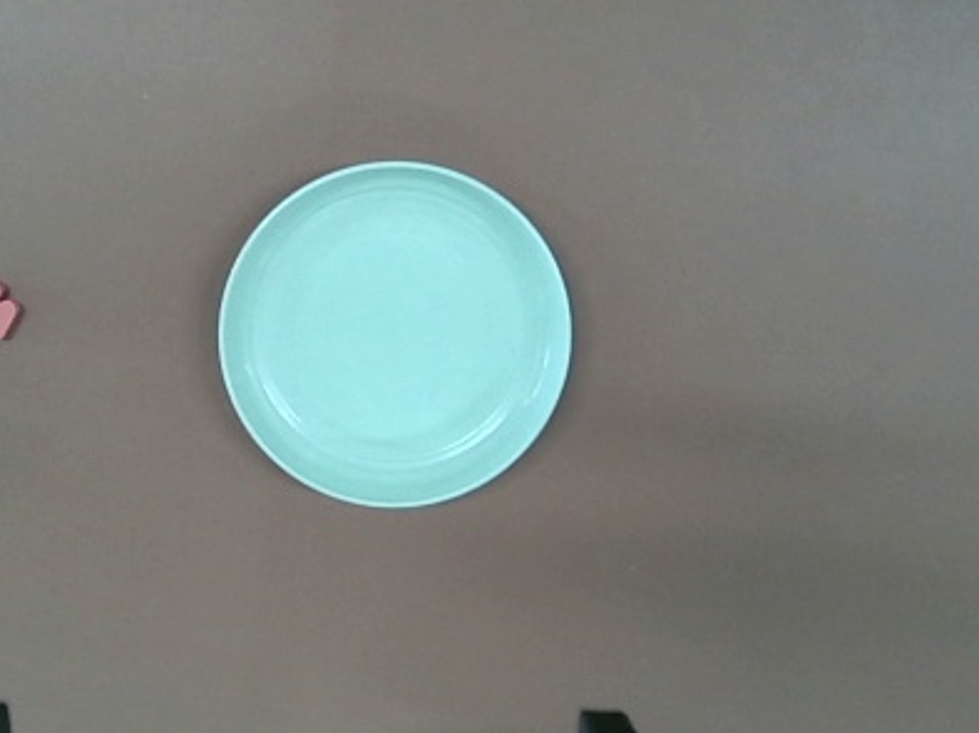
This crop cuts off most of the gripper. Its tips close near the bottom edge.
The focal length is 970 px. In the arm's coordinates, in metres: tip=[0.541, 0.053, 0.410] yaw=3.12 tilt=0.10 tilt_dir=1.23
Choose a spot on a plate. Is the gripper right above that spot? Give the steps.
Plate: at (396, 309)
Spot straight below the gripper: (363, 335)
Offset right in the picture ≈ 0.020 m
Offset up in the picture ≈ 0.015 m
Picture right, in the arm's axes = (cos(yaw), sin(yaw)) = (cos(3.12), sin(3.12)) = (-1.000, 0.022)
Picture up, in the arm's axes = (-sin(yaw), cos(yaw)) = (-0.022, -1.000)
Move = offset right * picture right + offset up * picture up = 0.020 * (-1.000, 0.022) + 0.015 * (-0.022, -1.000) = (-0.020, -0.015) m
Target = tip + move = (0.541, 0.053) + (-0.020, -0.015) = (0.521, 0.038) m
Length of the move = sqrt((-0.020)^2 + (-0.015)^2) = 0.025 m
Lined up (within 0.02 m)? 0.025 >= 0.02, so no
